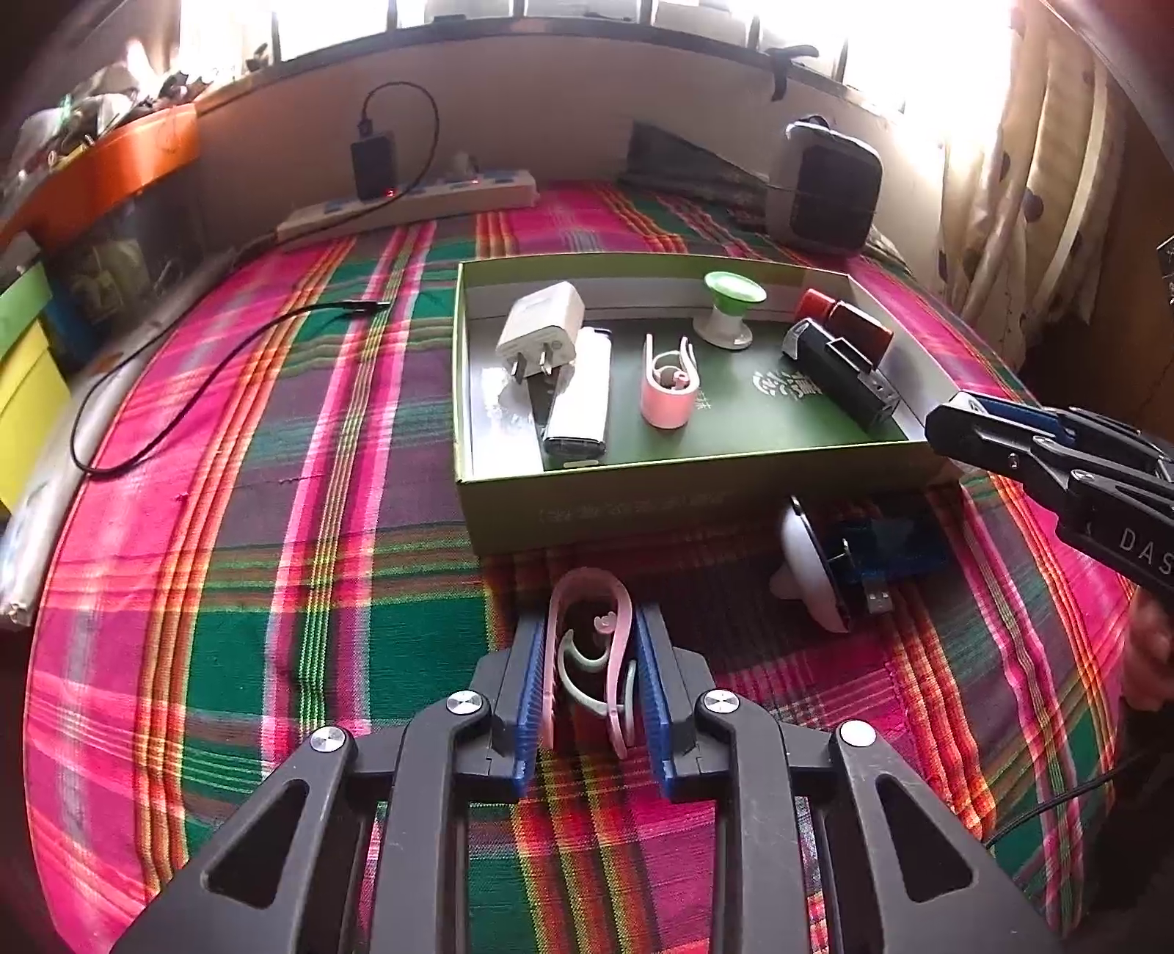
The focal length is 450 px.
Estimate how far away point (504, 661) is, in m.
0.094
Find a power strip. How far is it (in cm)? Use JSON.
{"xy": [411, 202], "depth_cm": 33.0}
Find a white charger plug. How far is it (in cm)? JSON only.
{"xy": [538, 323], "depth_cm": 17.6}
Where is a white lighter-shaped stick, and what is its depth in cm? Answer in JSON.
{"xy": [580, 396], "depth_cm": 17.4}
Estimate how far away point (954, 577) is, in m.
0.147
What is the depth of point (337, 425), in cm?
17.6
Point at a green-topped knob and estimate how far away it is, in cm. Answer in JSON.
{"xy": [731, 308], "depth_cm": 20.7}
